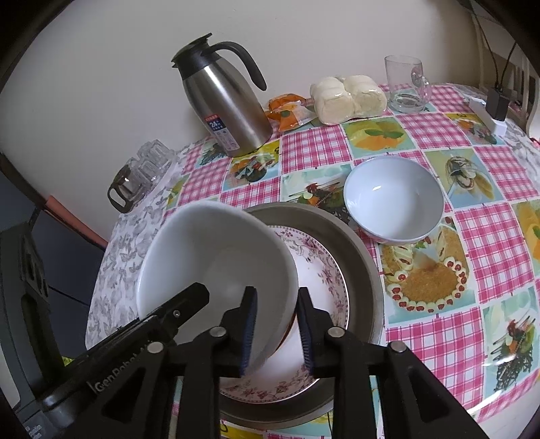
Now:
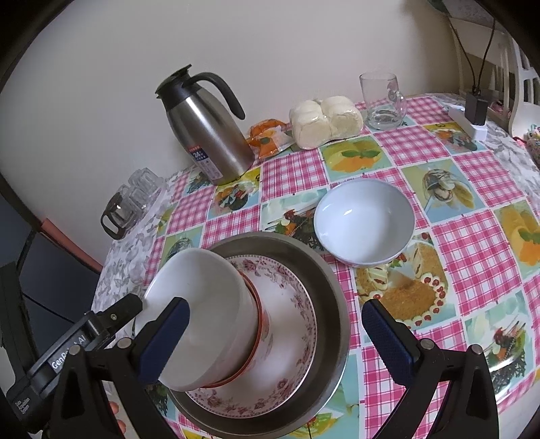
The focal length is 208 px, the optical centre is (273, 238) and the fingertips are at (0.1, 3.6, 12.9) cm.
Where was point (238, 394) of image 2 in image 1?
[256, 377]
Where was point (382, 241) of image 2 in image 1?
[410, 220]
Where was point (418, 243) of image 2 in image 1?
[442, 226]
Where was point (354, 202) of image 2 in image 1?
[383, 179]
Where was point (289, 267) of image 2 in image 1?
[319, 240]
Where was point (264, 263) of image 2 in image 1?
[290, 234]
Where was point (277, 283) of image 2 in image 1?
[304, 257]
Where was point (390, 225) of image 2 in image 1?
[418, 205]
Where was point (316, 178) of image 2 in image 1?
[339, 153]
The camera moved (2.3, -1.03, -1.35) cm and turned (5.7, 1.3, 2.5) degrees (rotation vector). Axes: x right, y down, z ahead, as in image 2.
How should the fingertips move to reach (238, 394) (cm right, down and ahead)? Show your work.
In image 1: (256, 377)
Lens distortion: too large to triangulate
Depth by eye ~ 16.6 cm
Right of the camera ~ -3.7 cm
Down from the camera ~ 16.0 cm
From the fingertips = (right, down, depth) - fingertips = (-3.7, 16.0, 16.6) - (0.1, 3.6, 12.9) = (-3.8, 12.4, 3.7) cm
Between the fingers? no
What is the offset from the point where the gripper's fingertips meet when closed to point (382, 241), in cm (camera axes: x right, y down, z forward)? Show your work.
In image 1: (410, 220)
Lens distortion: too large to triangulate
Depth by eye ~ 22.5 cm
Right of the camera ~ 13.0 cm
Down from the camera ~ 0.3 cm
From the fingertips = (right, down, depth) - fingertips = (13.0, 0.3, 22.5) - (0.1, 3.6, 12.9) = (12.9, -3.3, 9.6) cm
Between the fingers? no
